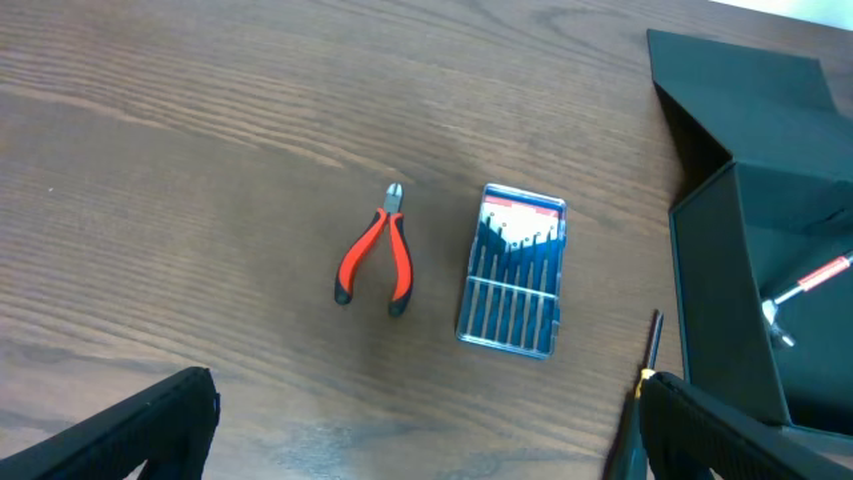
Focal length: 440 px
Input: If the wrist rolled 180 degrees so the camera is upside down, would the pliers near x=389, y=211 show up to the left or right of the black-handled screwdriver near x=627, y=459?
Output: Right.
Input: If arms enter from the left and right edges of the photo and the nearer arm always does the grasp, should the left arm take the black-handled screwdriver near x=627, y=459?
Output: No.
